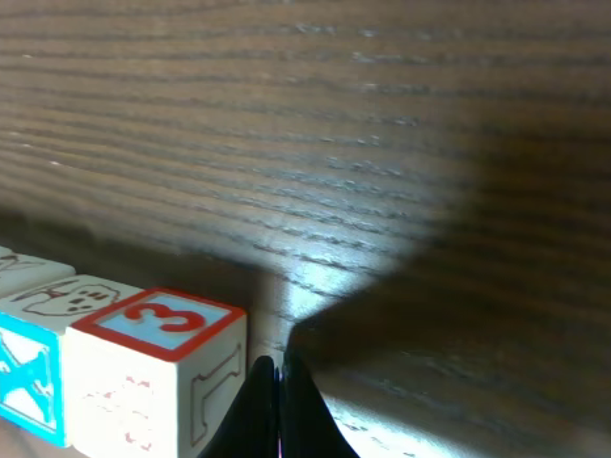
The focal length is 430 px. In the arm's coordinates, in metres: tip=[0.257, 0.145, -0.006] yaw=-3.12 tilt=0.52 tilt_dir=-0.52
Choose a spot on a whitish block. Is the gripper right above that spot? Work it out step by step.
Whitish block: pixel (25, 320)
Going straight down, the gripper lands at: (284, 374)
Gap right in the image ≈ -0.052 m
Gap up in the image ≈ 0.014 m
Image right, in the arm's axes = (cos(yaw), sin(yaw)) = (cos(-3.12), sin(-3.12)) = (-1.000, -0.022)
Image up, in the arm's axes = (-sin(yaw), cos(yaw)) = (0.022, -1.000)
Move = gap right × image right + gap up × image up = -0.052 × (-1.000, -0.022) + 0.014 × (0.022, -1.000) = (0.052, -0.013) m
New position = tip + move = (0.257, 0.145) + (0.052, -0.013) = (0.309, 0.132) m
Distance to move = √(0.052² + (-0.013)²) = 0.054 m
Lined up (within 0.02 m)? 0.054 ≥ 0.02, so no
